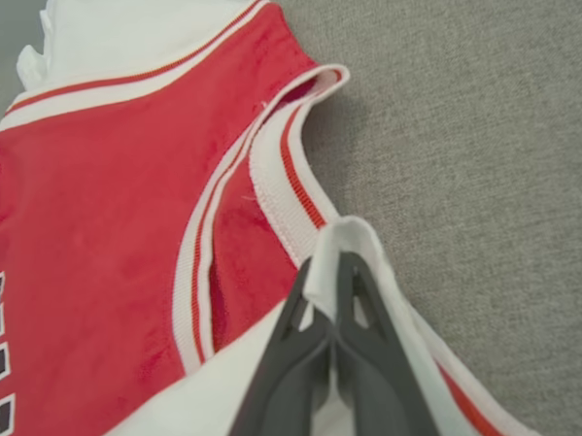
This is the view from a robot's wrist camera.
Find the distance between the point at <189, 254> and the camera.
around 15.6 cm
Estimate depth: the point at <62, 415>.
around 14.8 cm
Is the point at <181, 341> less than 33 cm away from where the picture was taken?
yes
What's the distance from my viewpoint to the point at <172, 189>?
around 17.8 cm
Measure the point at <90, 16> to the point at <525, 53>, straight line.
around 20.2 cm
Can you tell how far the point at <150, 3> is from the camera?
around 23.8 cm
